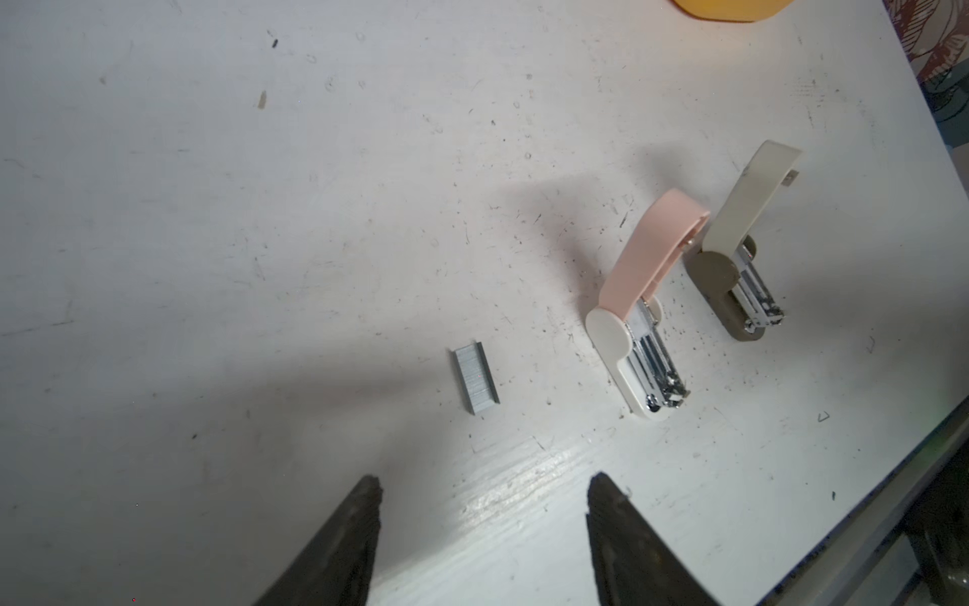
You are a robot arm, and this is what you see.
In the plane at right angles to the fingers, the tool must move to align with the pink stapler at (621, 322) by 6.5 centimetres right and 0.8 centimetres up.
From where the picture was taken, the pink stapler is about 15.5 centimetres away.
